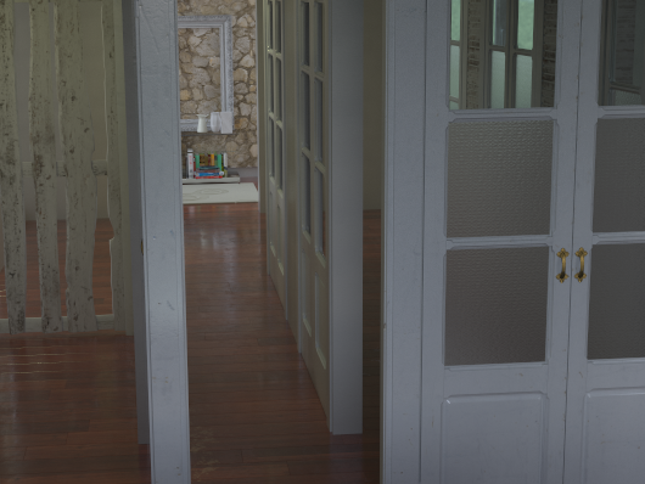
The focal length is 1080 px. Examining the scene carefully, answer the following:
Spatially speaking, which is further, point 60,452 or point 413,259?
point 60,452

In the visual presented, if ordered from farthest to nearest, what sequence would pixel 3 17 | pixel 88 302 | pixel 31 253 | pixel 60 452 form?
pixel 31 253
pixel 88 302
pixel 3 17
pixel 60 452

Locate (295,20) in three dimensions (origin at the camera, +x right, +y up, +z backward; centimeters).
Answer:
(-15, 120, -577)

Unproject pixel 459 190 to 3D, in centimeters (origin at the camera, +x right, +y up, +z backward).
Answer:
(45, 17, -363)

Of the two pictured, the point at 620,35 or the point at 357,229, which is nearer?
the point at 620,35

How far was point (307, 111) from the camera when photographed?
5762mm

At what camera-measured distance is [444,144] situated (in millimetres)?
3570

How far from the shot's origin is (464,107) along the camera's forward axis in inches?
141

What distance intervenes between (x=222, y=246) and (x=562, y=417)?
5.19 meters

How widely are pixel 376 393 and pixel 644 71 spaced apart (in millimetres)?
2465

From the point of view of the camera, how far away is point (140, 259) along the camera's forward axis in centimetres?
471

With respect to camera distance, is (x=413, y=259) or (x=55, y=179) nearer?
(x=413, y=259)

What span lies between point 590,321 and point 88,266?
346cm

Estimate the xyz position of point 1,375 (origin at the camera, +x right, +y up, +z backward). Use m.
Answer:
(-1.74, -0.72, -5.76)

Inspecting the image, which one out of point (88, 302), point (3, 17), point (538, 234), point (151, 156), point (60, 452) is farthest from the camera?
point (88, 302)

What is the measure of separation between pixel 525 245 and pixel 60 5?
345cm

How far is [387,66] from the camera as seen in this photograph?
350cm

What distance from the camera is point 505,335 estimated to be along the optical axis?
12.4 feet

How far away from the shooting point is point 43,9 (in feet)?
19.7

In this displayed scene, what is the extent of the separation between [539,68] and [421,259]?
0.74m

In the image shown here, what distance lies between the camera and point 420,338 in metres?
3.73

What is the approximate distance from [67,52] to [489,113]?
129 inches

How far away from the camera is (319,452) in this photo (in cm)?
483
